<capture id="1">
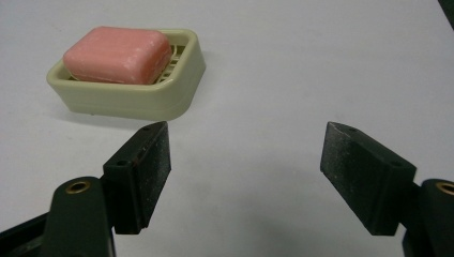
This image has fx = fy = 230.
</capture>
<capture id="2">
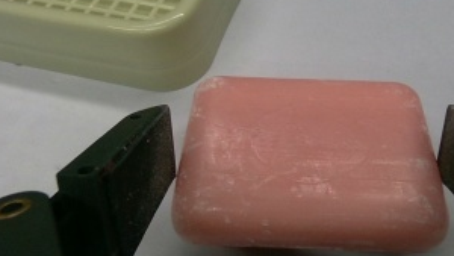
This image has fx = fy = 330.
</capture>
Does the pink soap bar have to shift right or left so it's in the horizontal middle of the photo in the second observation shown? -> Left.
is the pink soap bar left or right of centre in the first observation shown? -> Left.
